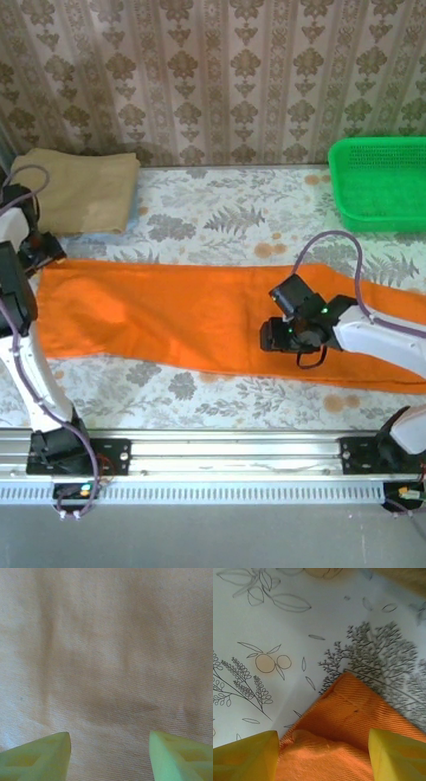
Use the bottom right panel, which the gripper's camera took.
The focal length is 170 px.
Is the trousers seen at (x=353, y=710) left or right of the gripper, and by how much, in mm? Should be 19 mm to the right.
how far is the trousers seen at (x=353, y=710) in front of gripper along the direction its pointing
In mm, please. 16 mm along the approach axis.
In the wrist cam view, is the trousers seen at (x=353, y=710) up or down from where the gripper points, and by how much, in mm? Estimate: 6 mm up.
